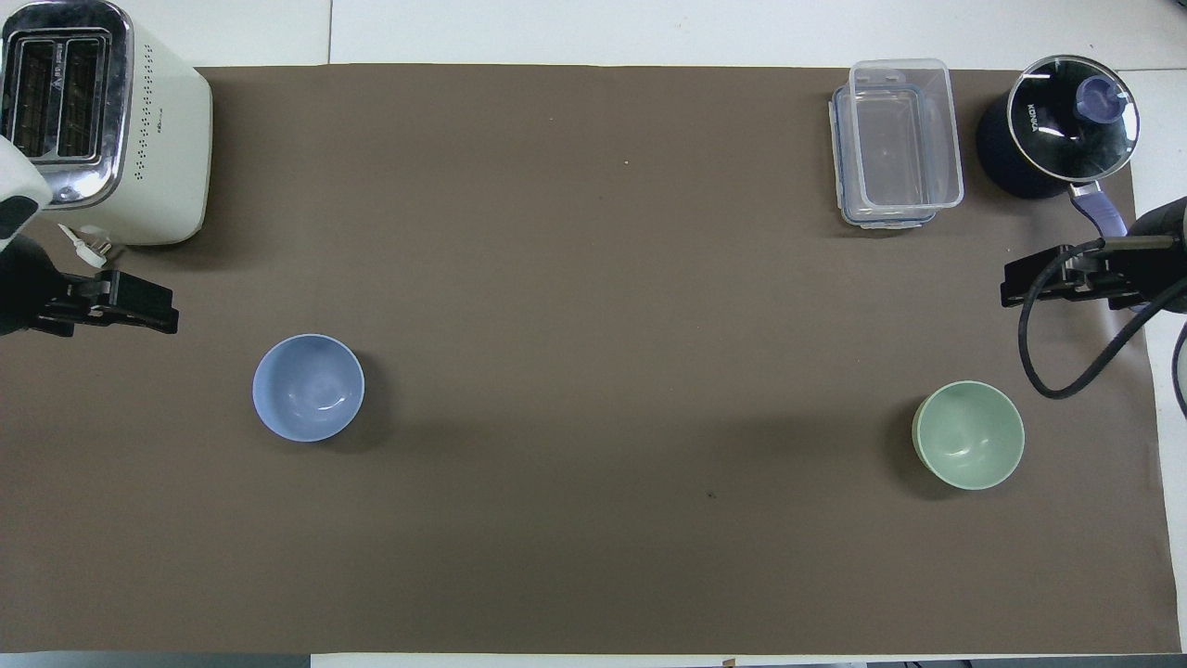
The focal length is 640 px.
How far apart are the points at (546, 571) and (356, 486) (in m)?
0.274
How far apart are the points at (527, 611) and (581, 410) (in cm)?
26.6
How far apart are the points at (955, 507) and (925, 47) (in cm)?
64.1
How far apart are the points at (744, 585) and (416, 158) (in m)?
0.724
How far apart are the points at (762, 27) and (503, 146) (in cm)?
41.1
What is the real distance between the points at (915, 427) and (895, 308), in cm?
15.9
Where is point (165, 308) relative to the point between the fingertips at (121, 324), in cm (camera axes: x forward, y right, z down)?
-5.0, 7.2, -1.2
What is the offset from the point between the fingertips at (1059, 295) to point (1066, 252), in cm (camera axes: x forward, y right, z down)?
-9.9, -6.7, -2.4
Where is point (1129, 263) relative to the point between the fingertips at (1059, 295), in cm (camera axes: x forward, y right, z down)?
-11.7, -3.9, -1.4
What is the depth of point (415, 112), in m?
0.891
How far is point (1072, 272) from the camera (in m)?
0.439
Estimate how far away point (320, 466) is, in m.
0.838
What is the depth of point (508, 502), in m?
0.835
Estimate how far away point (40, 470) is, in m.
0.842
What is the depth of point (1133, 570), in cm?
82.1
